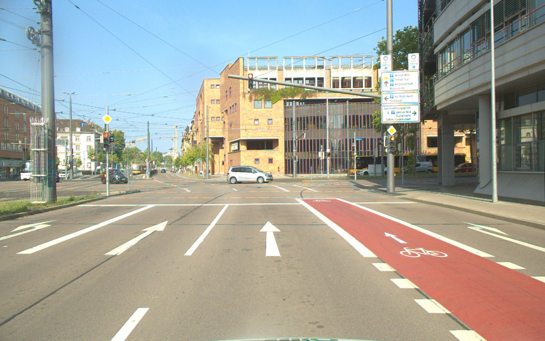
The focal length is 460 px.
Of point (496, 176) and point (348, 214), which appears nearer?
point (348, 214)

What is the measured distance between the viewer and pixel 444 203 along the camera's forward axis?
17.4 m

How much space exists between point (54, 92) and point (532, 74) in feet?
57.1

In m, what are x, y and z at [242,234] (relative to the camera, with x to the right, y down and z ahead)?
(-0.78, 1.46, 10.44)

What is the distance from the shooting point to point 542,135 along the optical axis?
67.2 ft

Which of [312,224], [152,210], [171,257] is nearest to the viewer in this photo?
[171,257]

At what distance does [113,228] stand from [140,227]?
0.66 meters

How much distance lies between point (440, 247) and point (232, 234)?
14.5 feet

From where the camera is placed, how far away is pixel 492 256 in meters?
7.86

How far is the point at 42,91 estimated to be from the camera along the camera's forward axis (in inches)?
674

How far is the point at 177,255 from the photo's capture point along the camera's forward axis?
7.91 metres

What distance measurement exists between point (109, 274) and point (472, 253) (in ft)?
19.9

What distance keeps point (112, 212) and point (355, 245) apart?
944cm

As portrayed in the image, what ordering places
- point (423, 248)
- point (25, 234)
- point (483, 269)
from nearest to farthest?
point (483, 269) → point (423, 248) → point (25, 234)

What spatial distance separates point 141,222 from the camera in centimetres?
1245

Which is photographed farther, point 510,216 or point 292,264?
point 510,216

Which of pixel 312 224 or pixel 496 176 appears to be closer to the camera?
pixel 312 224

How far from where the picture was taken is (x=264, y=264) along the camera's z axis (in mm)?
7274

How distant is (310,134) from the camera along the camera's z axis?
79.7m

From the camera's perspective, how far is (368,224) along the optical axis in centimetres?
1217

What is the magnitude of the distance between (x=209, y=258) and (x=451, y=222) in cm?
774

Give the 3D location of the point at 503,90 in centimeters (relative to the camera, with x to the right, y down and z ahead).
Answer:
(947, -308, 1912)

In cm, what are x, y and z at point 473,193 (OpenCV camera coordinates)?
(909, 115, 2118)
